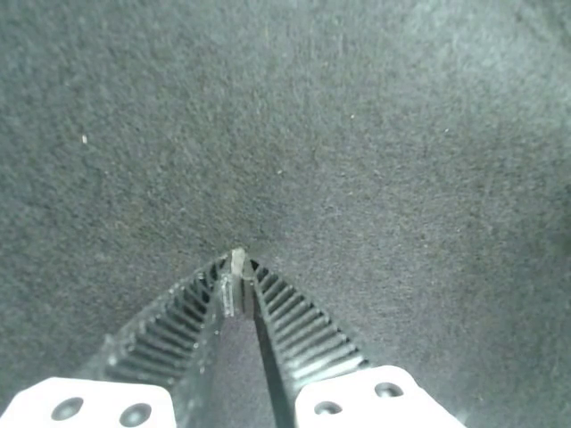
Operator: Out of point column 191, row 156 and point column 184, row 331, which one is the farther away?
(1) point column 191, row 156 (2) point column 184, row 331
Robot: 1
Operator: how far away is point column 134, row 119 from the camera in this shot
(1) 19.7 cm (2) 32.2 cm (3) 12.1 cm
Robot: 3
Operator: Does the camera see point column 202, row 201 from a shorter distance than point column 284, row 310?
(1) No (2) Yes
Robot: 1
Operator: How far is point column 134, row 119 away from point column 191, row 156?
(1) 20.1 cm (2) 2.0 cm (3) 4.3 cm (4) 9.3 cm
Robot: 2
